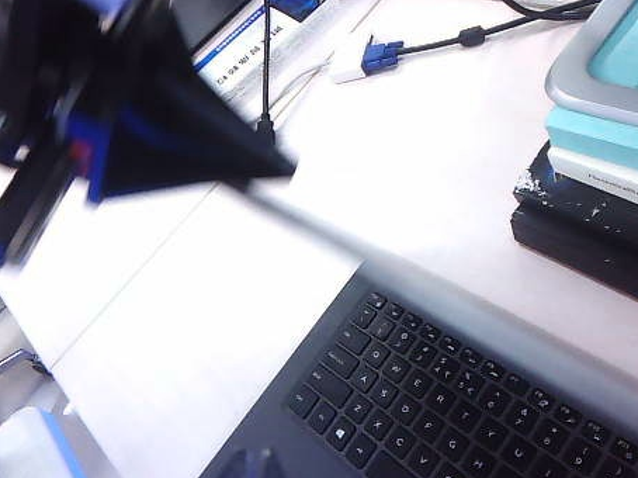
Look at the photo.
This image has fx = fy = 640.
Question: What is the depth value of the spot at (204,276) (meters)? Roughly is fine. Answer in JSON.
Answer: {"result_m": 0.60}

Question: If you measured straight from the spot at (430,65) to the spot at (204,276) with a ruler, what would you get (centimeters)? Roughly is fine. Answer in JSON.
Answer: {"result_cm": 30}

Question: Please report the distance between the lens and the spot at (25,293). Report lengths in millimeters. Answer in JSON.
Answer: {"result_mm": 725}

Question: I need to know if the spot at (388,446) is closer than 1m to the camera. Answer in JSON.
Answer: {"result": true}

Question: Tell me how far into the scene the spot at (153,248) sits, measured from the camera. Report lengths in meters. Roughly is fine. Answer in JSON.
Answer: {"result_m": 0.66}

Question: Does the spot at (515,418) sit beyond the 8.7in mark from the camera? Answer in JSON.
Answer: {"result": true}

